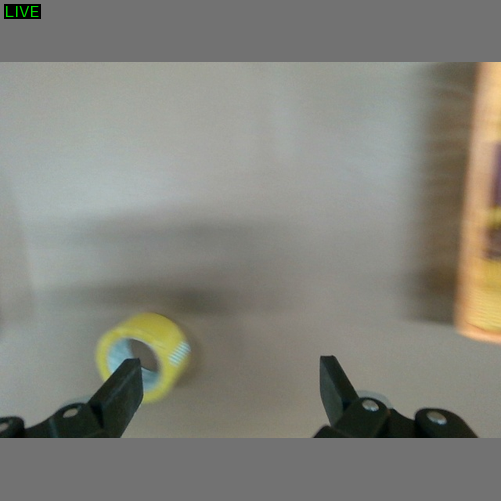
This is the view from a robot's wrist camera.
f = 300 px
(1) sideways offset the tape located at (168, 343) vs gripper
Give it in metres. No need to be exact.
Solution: left 0.09m
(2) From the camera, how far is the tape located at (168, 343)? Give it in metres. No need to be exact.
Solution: 0.36m
